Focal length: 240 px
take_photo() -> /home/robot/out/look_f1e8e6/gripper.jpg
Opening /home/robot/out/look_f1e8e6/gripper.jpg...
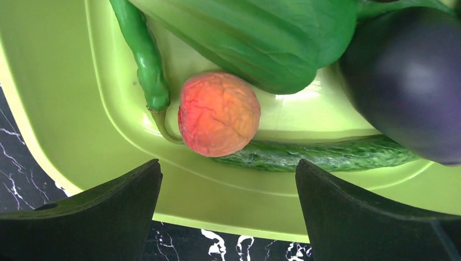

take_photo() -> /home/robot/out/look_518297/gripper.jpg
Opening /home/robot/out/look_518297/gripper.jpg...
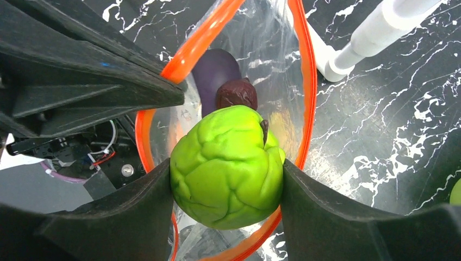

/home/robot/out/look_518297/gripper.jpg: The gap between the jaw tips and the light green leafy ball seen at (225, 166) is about four centimetres.
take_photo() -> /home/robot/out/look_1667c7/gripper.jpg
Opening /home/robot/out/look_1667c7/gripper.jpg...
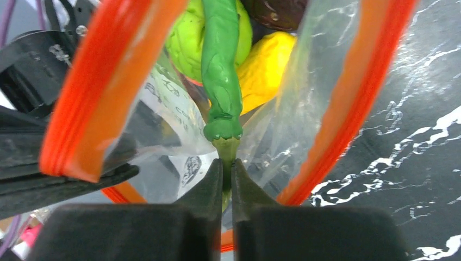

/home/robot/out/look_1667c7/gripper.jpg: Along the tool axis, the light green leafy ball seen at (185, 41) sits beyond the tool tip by eight centimetres.
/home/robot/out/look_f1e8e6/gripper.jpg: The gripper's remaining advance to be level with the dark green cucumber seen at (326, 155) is four centimetres.
